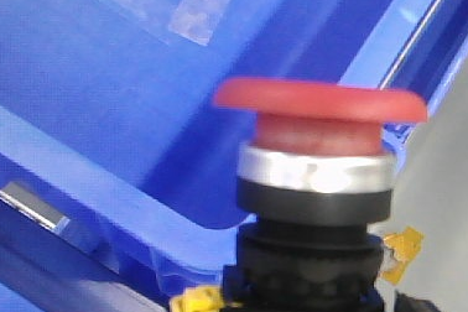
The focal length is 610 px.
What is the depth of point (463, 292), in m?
1.279
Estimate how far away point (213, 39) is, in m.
0.443
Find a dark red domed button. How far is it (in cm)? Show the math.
Position in the image: (306, 117)
Edges: (316, 155), (322, 84)
Size in the image = √((322 - 316)² + (155 - 84)²) = 71 px
True size ≈ 1.2 cm
Distance = focal length × true size / size in the image = 610 × 1.2 / 71 = 10.3 cm
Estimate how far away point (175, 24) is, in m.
0.440
